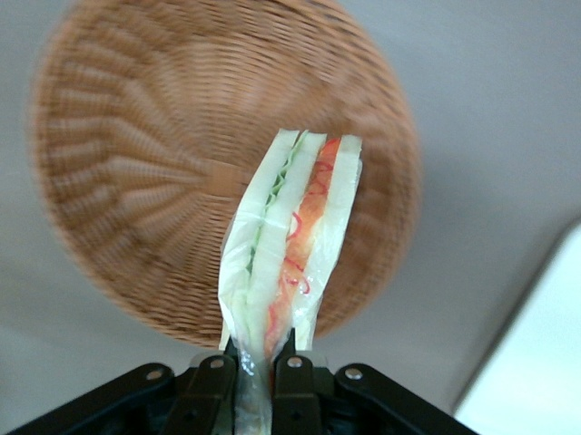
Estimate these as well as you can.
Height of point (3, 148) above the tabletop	0.00 m.
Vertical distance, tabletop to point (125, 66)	0.02 m.
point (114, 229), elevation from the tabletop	0.02 m.
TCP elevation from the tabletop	0.16 m.
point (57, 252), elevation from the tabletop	0.00 m.
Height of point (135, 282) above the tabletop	0.04 m.
